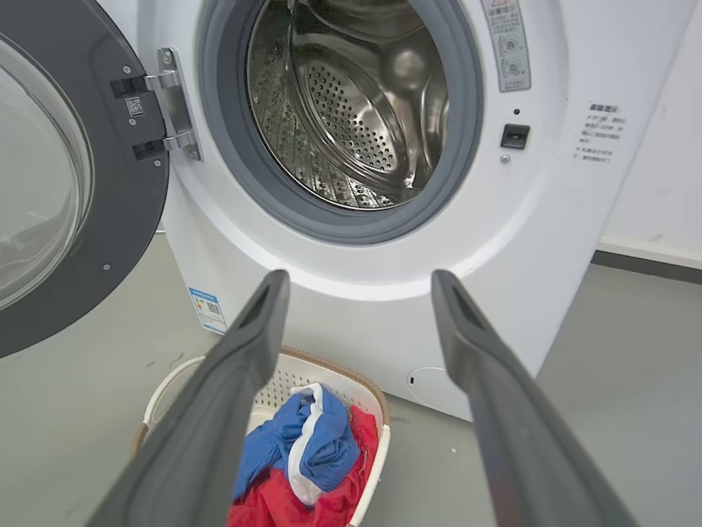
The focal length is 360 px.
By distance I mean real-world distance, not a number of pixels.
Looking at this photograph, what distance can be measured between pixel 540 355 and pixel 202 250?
529mm

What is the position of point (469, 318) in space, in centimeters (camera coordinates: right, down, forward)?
(3.3, 1.5, 10.0)

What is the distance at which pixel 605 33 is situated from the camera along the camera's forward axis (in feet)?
0.84

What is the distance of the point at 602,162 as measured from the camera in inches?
11.97

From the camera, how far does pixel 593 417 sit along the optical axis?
2.032 feet

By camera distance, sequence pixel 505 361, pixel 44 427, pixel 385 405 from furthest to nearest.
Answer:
pixel 44 427
pixel 385 405
pixel 505 361

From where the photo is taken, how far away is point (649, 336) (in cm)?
75.4

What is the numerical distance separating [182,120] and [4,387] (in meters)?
0.68

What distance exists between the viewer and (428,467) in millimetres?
563

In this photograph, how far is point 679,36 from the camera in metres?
0.24

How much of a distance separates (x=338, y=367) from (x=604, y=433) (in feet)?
1.54

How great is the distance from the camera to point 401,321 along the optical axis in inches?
20.17

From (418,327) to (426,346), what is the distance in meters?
0.04

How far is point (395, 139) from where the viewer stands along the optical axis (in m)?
0.78

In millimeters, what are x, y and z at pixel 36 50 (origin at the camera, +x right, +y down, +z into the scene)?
(-307, -208, 339)

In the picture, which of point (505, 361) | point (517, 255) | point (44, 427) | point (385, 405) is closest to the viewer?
point (505, 361)

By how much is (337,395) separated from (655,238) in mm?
862

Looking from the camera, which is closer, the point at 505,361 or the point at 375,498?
the point at 505,361

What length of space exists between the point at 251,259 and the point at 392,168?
1.350ft

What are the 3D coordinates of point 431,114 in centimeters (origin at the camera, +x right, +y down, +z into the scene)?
(15.9, -29.9, 71.9)

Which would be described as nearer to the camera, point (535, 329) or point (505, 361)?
point (505, 361)

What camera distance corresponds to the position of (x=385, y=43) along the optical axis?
2.227 feet

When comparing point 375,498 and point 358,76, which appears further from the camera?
point 358,76
